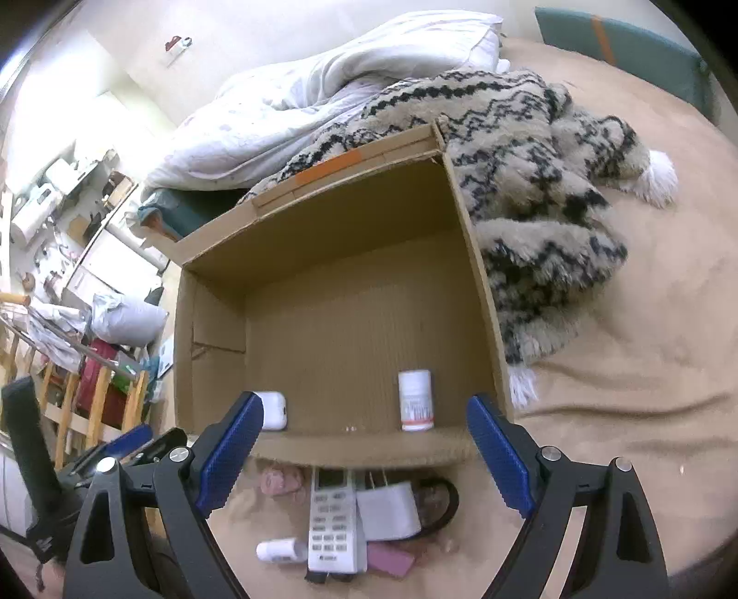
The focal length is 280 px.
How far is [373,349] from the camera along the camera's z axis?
262 mm

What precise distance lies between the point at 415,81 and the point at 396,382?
44.3cm

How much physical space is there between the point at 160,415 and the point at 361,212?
159.2 cm

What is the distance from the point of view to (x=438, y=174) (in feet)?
0.582

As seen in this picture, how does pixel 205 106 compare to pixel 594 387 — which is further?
pixel 205 106

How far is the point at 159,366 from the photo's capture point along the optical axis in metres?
1.392

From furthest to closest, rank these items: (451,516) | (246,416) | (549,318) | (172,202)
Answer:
1. (172,202)
2. (549,318)
3. (451,516)
4. (246,416)

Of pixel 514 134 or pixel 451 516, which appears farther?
pixel 514 134

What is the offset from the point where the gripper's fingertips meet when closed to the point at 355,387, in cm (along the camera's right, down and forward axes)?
(-1.2, 2.7, 13.2)

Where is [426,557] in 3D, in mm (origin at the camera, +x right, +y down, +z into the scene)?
(47, 186, 161)

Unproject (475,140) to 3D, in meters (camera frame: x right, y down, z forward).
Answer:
(0.130, -0.215, 0.273)

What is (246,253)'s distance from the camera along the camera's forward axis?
258mm

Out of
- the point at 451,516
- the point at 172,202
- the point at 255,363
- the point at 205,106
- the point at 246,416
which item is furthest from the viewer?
the point at 205,106

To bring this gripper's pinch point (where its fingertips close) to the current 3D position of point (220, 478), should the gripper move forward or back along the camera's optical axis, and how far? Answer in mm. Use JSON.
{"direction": "back", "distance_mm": 62}

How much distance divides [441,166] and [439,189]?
27 mm

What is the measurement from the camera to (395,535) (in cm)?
15.7

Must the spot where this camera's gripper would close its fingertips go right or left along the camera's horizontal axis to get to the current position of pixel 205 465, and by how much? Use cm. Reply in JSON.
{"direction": "left", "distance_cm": 4.8}

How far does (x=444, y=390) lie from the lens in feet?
0.738

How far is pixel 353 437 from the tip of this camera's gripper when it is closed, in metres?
0.119

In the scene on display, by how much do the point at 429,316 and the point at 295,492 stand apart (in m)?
0.212

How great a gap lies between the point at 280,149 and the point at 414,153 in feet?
1.071

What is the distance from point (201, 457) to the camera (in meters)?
0.067

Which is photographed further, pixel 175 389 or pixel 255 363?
pixel 255 363

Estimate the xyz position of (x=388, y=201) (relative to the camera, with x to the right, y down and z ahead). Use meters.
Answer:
(0.016, -0.093, 0.208)

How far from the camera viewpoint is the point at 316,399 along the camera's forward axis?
27.4cm

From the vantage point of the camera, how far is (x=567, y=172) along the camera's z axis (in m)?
0.174

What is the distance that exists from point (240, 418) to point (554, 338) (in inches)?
8.99
